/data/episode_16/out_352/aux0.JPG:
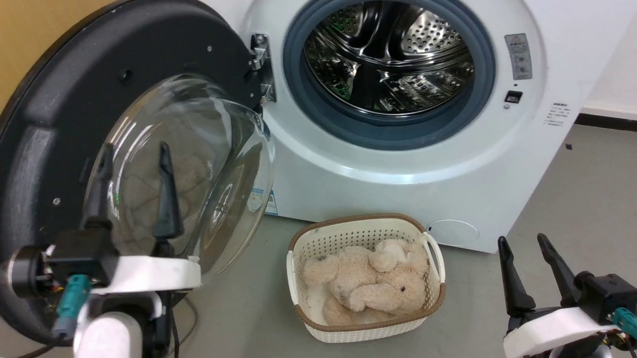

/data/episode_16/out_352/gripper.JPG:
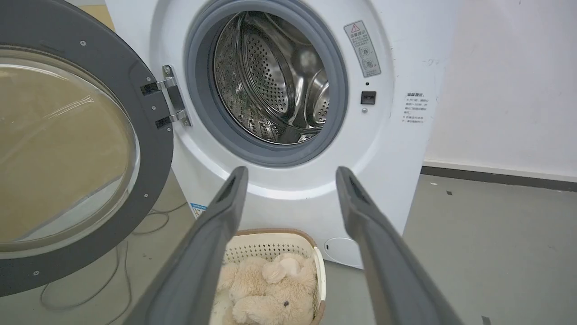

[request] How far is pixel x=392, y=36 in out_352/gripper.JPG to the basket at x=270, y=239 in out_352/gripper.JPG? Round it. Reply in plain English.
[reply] approx 49 cm
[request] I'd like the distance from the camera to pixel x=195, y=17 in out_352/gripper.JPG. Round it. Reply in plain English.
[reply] Depth: 39 cm.
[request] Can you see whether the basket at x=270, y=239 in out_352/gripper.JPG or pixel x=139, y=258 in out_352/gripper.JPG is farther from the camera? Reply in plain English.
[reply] Farther: pixel x=139, y=258 in out_352/gripper.JPG
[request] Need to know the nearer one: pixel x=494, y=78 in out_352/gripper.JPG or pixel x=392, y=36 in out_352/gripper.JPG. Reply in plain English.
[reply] The nearer one is pixel x=392, y=36 in out_352/gripper.JPG.
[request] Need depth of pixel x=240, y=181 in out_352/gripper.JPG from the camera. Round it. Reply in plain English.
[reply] Depth: 10 cm.
